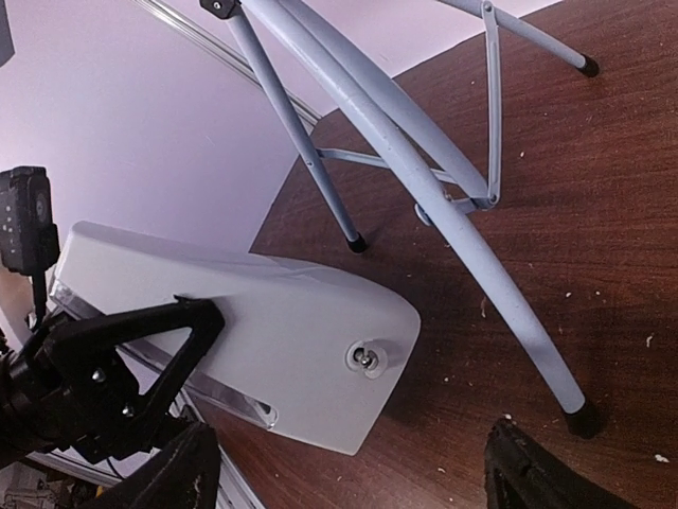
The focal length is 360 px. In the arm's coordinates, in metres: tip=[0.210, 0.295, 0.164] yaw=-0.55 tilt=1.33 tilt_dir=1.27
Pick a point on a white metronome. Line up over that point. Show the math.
White metronome: pixel (287, 340)
Where the gripper would land: (539, 470)
Error right in the picture ≈ -0.057 m
Error up in the picture ≈ 0.067 m
Picture right, in the arm's axes = (cos(yaw), sin(yaw)) = (cos(-0.55), sin(-0.55)) = (0.853, -0.523)
Picture up, in the arm's axes = (-sin(yaw), cos(yaw)) = (0.523, 0.853)
Move = error right × picture right + error up × picture up = -0.057 × (0.853, -0.523) + 0.067 × (0.523, 0.853) = (-0.014, 0.087) m
Goal = tip + move = (0.210, 0.295) + (-0.014, 0.087) = (0.196, 0.382) m
Distance to move = √((-0.014)² + 0.087²) = 0.088 m
Lined up before the move (within 0.02 m)? 0.088 ≥ 0.02, so no
